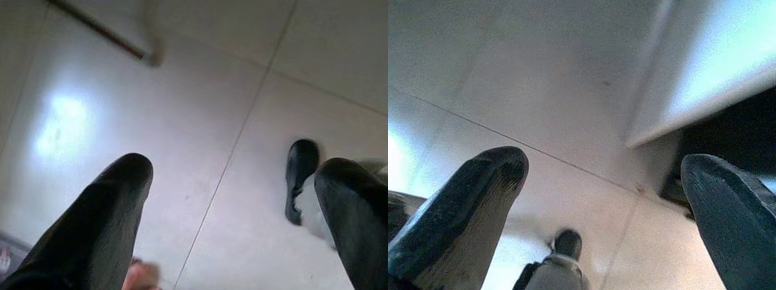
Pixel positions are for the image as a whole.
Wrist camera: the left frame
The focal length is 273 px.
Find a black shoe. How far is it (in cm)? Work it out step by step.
Pixel: (299, 176)
Opposite edges: (288, 219), (308, 139)
Span in pixels = sqrt((308 - 288)^2 + (219 - 139)^2) = 82 px
Physical span ≈ 18.6 cm
Depth = focal length * physical span / span in pixels = 273 * 18.6 / 82 = 61.9 cm
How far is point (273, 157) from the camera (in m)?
0.622
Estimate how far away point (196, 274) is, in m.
0.670
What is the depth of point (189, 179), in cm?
65.7
